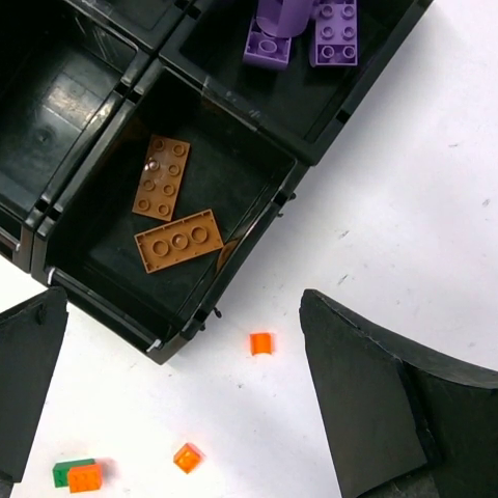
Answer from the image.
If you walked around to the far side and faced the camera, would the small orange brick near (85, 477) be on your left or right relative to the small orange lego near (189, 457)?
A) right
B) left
A

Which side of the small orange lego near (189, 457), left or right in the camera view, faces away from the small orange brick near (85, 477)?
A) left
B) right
B

